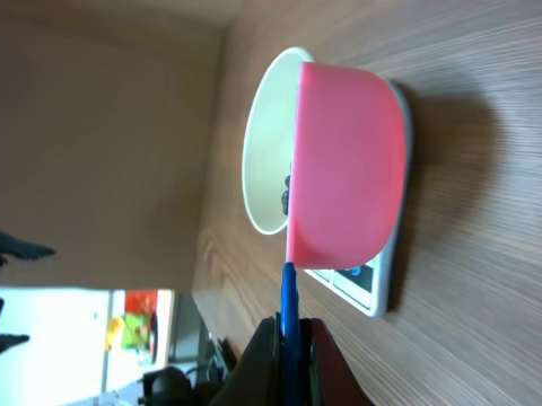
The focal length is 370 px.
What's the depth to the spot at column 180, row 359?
In this image, the depth of the spot at column 180, row 359 is roughly 2.433 meters.

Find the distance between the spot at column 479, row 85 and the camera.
The photo places the spot at column 479, row 85 at a depth of 0.253 meters.

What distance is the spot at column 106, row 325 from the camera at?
The spot at column 106, row 325 appears at a camera distance of 2.406 meters.

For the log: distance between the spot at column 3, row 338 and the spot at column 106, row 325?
The distance separating the spot at column 3, row 338 and the spot at column 106, row 325 is roughly 2.252 meters.

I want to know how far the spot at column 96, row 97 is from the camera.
The estimated depth of the spot at column 96, row 97 from the camera is 0.964 meters.

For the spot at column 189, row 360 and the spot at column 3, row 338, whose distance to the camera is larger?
Of the spot at column 189, row 360 and the spot at column 3, row 338, the one farther from the camera is the spot at column 189, row 360.

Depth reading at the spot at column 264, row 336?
Measured from the camera, the spot at column 264, row 336 is 0.081 meters away.

